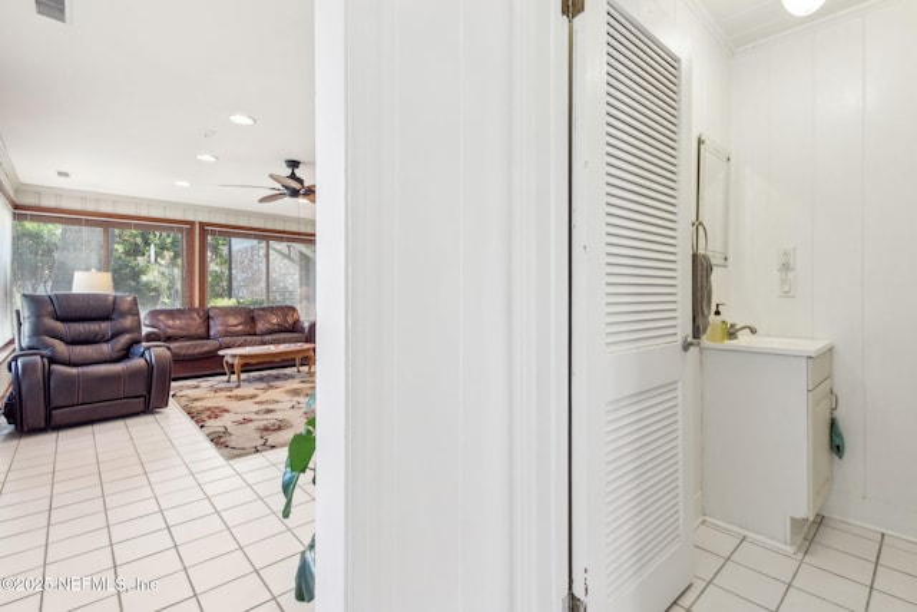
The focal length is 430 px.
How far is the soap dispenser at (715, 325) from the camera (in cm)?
216.4
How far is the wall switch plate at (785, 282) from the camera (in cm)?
232.8
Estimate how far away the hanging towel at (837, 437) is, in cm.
213.5
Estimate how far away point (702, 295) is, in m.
1.934
